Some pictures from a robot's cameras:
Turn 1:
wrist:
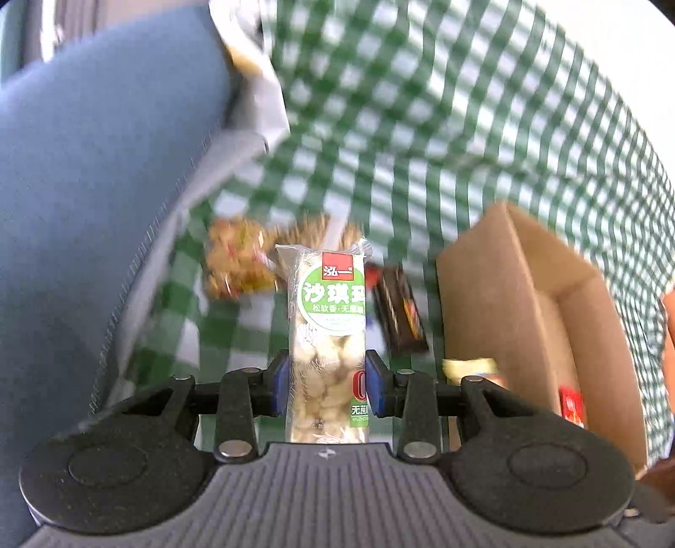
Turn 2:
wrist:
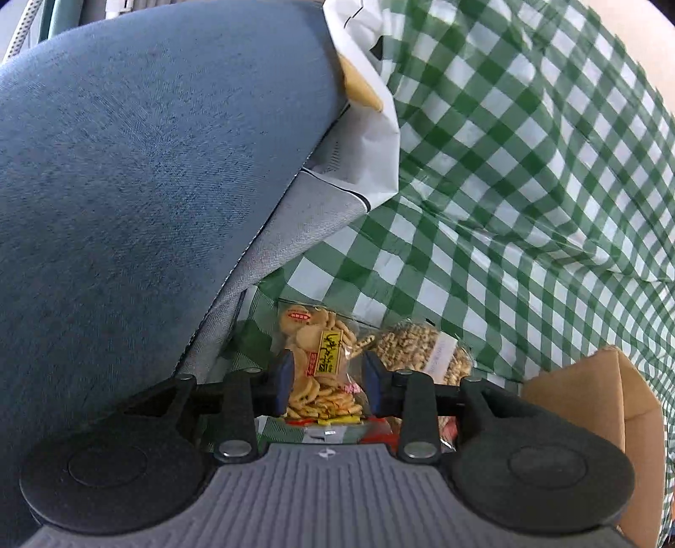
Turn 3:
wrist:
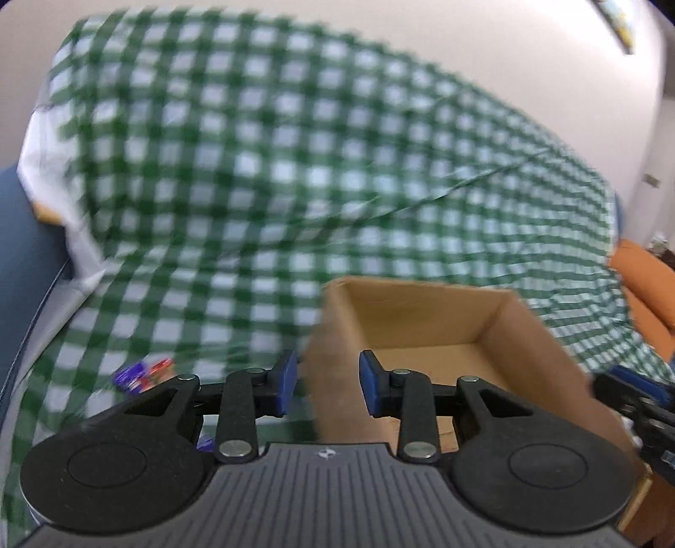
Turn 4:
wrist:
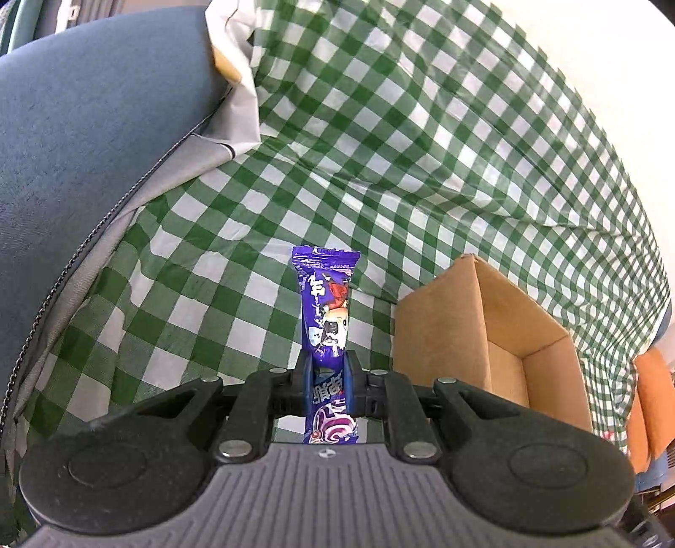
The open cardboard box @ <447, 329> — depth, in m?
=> 0.297 metres
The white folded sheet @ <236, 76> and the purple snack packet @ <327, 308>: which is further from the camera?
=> the white folded sheet
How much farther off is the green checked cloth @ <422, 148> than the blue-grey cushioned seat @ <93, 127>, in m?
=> 0.303 metres
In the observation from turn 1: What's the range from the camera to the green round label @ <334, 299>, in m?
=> 0.150 metres
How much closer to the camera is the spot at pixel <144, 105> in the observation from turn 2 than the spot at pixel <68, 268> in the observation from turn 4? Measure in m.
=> 0.106 metres
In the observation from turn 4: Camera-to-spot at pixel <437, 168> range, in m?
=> 0.477 metres
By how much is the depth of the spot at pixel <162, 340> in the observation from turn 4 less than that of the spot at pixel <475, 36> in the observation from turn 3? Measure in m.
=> 0.319 metres
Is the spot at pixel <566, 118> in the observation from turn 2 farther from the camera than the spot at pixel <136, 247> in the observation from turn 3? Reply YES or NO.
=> NO
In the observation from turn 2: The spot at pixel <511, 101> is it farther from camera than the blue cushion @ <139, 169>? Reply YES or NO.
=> YES
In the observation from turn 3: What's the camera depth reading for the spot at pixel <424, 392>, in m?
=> 0.089 metres
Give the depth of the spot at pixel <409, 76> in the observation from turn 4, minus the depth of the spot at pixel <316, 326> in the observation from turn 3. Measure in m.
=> 0.060 metres
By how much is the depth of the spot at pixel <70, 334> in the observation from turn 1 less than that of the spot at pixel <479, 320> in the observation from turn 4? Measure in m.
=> 0.141 metres
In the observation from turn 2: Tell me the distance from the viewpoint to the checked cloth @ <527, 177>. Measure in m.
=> 0.343 metres
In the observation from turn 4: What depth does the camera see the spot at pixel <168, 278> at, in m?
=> 0.270 metres
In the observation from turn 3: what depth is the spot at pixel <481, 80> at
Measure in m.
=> 0.625 metres
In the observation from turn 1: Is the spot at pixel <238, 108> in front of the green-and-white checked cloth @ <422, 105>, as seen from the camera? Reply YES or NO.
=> YES
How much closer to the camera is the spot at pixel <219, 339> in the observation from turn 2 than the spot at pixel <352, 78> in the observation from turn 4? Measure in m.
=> 0.197 metres
